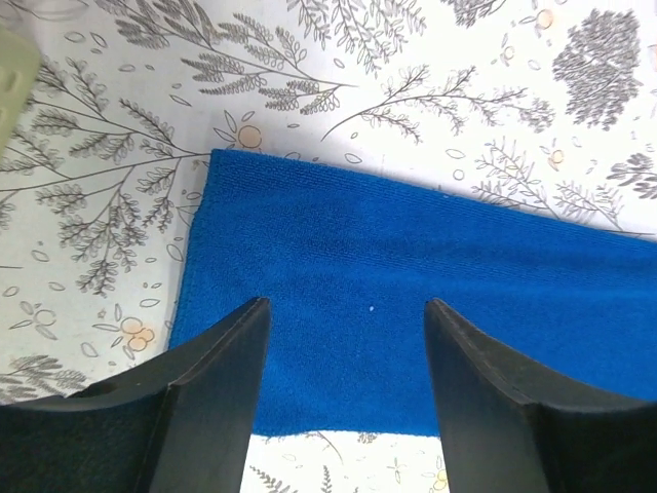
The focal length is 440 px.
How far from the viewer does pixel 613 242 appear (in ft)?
0.856

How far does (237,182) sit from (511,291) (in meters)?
0.164

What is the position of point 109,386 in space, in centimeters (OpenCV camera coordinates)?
(-3.8, 2.5, 7.9)

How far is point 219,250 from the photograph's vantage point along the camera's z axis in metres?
0.215

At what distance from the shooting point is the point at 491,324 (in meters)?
0.254

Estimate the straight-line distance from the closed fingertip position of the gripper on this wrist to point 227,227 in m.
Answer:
0.090

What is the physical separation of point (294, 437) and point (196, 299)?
0.098 m

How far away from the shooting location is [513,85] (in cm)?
22.8

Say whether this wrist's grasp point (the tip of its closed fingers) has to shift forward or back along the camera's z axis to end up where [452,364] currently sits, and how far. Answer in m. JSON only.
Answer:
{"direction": "back", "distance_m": 0.041}

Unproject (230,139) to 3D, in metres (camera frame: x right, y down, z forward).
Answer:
(-0.045, -0.049, 0.206)

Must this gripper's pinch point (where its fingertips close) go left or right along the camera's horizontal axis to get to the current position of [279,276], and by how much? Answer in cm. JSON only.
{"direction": "left", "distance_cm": 3.0}

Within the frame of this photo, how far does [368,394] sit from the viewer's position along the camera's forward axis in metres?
0.246

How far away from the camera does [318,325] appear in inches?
9.17

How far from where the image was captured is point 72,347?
0.702 feet

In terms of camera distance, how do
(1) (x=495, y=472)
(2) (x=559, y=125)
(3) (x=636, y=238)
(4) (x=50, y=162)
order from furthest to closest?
(3) (x=636, y=238) → (2) (x=559, y=125) → (4) (x=50, y=162) → (1) (x=495, y=472)

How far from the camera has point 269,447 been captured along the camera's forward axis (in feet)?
0.813

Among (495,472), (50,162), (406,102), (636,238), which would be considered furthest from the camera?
(636,238)

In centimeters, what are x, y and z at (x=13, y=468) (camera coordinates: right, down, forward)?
(-3.1, 2.2, 4.5)

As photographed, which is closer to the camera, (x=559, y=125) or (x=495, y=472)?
(x=495, y=472)

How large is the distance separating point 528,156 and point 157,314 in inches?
8.34

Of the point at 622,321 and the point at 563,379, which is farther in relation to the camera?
the point at 622,321

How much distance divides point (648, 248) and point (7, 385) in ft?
1.192

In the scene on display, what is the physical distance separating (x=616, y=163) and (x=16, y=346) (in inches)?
13.05

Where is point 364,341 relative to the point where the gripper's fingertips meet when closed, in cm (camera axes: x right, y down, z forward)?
(1.4, 3.1, 9.1)

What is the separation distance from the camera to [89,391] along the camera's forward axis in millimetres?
77

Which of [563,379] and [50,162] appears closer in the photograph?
[563,379]

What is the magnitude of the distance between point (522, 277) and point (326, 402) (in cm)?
13.2
